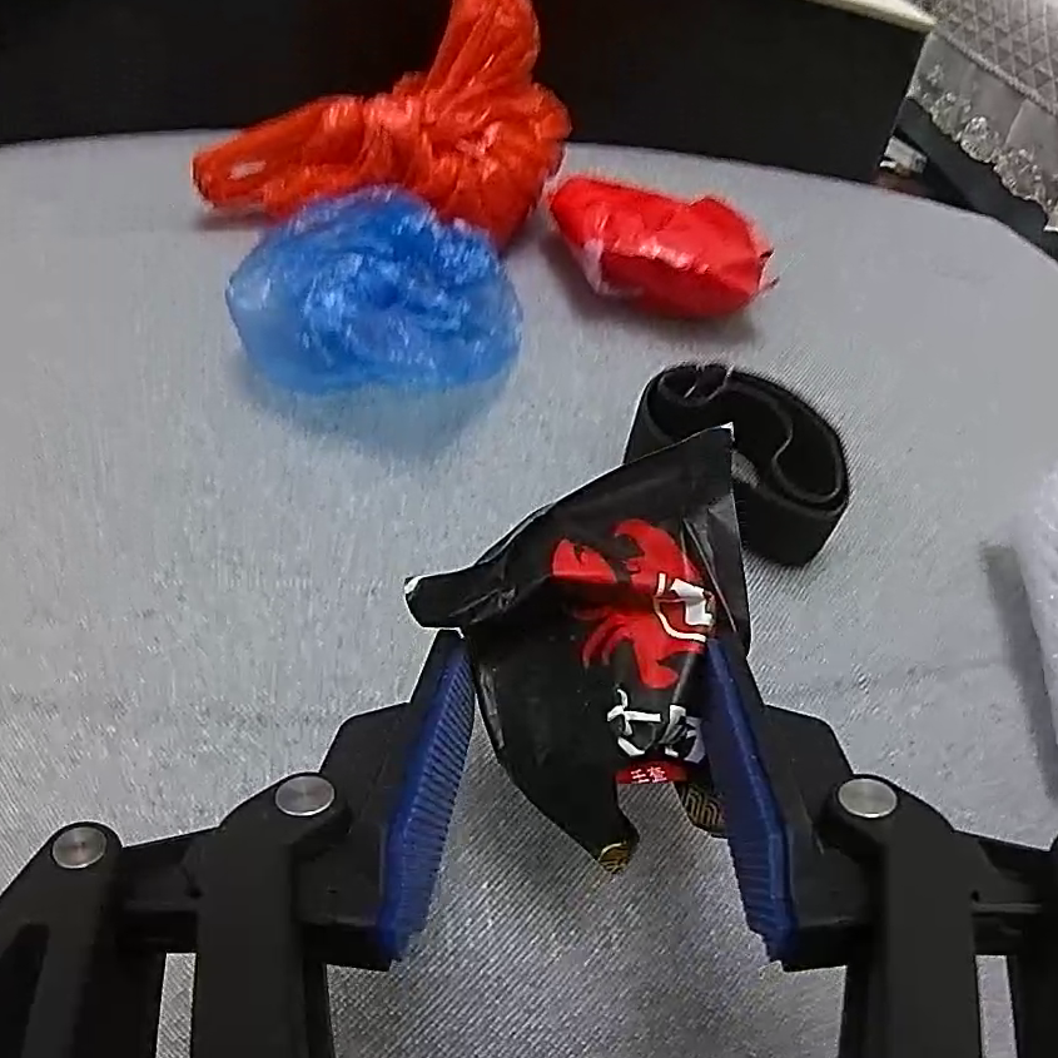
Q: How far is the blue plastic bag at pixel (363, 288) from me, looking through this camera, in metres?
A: 0.218 m
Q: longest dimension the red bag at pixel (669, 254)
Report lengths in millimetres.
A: 71 mm
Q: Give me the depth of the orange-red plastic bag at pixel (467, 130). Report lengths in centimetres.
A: 24.8 cm
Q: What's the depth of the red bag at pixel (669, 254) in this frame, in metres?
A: 0.244 m
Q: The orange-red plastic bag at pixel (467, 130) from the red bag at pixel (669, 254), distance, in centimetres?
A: 8.3 cm
